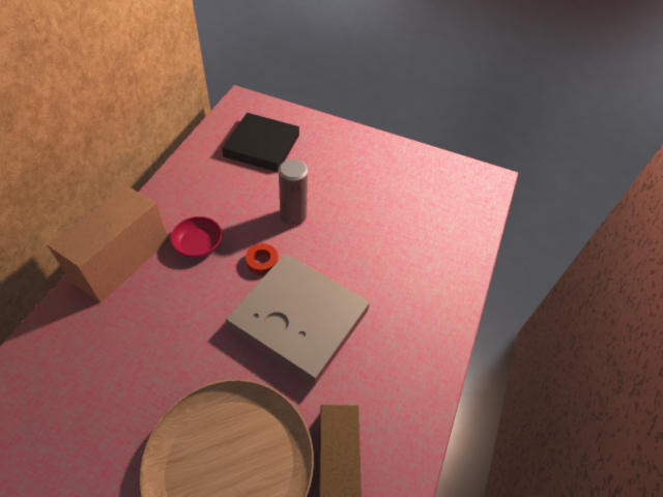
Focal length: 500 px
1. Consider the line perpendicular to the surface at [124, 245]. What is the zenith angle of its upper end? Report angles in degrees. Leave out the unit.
90
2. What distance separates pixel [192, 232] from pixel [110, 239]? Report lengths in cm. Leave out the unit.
17
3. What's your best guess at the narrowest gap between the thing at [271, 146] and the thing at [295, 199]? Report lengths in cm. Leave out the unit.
10
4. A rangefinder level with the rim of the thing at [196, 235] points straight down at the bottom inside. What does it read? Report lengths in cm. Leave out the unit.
2
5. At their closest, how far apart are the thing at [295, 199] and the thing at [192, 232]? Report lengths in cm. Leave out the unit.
12
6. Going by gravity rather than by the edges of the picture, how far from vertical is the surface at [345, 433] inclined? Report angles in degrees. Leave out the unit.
90
